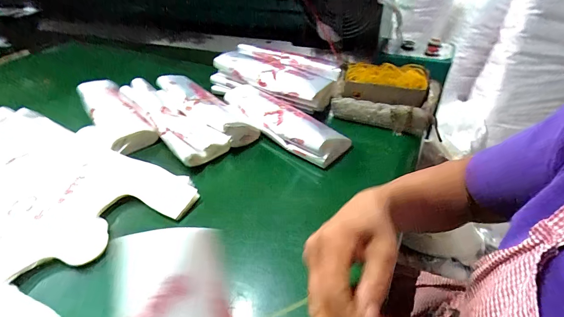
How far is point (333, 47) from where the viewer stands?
735mm

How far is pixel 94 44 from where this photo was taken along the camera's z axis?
110.5 centimetres

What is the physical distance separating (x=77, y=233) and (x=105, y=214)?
4.3 cm

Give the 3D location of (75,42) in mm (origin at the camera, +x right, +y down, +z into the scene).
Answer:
(-787, -443, 1123)

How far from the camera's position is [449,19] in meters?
1.60

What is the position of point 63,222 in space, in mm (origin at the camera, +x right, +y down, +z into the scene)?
(-330, 96, 444)

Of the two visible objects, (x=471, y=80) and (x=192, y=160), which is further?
(x=471, y=80)

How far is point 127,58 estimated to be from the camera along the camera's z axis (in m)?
1.11

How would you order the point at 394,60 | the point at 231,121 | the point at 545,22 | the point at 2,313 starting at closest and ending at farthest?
the point at 2,313 < the point at 231,121 < the point at 394,60 < the point at 545,22

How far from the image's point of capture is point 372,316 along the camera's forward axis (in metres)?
0.21

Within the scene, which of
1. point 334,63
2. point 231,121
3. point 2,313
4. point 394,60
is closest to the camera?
point 2,313

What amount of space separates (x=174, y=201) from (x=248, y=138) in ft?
0.62

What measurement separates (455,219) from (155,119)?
1.737 ft

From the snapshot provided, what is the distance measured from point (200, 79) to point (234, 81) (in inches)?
15.28

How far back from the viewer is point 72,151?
0.57m

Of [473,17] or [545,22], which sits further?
[473,17]

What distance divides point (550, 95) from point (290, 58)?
1.24 meters

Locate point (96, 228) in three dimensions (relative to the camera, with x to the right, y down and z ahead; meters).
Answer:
(-0.274, 0.102, 0.434)

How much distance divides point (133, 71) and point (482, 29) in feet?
5.77

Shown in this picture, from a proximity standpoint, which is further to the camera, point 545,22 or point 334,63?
point 545,22

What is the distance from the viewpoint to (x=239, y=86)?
0.71 metres

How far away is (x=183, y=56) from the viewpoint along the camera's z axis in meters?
0.96

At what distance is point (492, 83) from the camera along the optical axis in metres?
1.34
